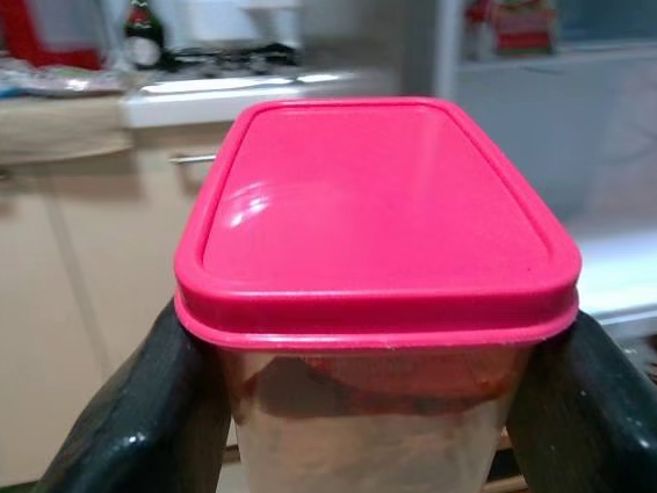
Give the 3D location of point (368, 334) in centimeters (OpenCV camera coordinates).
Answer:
(0.6, 1.2, 6.6)

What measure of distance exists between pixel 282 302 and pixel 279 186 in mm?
37

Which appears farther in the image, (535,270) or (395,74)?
(395,74)

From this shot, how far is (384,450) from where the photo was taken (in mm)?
89

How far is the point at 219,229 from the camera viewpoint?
0.079 meters

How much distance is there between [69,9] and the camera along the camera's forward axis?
0.874 metres

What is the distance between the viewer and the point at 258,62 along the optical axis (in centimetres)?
76.5

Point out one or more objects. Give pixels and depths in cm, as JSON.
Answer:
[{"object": "pink-lidded container", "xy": [377, 287], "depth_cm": 6.4}]

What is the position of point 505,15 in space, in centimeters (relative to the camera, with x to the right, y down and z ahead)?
(13.7, -17.9, 36.4)

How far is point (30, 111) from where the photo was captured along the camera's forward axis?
1.975 feet

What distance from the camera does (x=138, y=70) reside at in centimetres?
100.4

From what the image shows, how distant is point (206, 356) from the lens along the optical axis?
70mm

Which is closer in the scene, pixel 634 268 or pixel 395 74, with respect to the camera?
pixel 395 74

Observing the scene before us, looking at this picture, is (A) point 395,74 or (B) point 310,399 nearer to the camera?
(B) point 310,399

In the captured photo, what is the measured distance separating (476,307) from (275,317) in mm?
27

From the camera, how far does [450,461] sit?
9.1 centimetres

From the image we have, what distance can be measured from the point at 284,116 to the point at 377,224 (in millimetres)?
59

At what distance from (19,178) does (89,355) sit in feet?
1.056
